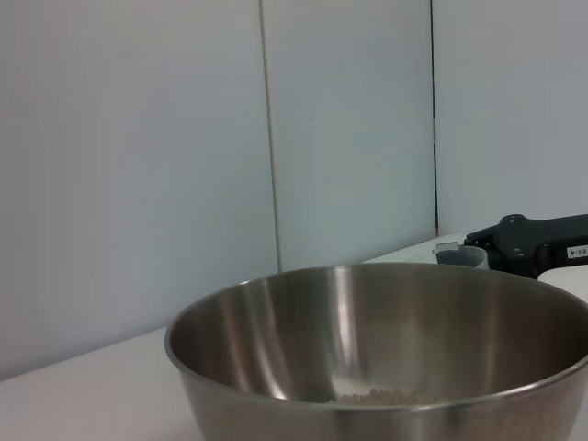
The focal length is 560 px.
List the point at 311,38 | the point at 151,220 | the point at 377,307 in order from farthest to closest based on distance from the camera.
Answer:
1. the point at 311,38
2. the point at 151,220
3. the point at 377,307

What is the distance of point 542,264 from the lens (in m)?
0.444

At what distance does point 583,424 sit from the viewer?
0.339 meters

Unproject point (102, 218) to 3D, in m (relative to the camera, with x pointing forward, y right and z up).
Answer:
(0.532, -0.175, 0.004)

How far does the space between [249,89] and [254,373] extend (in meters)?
0.381

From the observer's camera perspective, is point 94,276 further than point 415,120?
No

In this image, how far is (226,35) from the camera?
61.3cm

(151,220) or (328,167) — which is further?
(328,167)

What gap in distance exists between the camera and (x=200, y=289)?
619mm

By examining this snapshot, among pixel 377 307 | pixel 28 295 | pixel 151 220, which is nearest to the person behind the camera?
pixel 377 307

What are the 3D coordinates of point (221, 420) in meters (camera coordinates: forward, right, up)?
(0.230, -0.027, -0.081)

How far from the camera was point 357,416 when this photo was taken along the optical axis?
0.198 metres

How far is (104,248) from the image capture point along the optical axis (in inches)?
21.11

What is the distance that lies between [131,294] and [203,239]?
99mm

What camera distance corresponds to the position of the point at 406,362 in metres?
0.374

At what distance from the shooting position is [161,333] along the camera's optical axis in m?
0.563

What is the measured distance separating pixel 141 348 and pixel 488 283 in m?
0.322

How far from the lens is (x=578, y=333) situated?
0.275 metres

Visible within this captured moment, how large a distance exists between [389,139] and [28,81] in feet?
1.700

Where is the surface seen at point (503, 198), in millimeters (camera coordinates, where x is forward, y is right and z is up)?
(865, 331, 37)

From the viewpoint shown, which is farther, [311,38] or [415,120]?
[415,120]

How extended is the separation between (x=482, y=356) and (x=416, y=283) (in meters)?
0.065
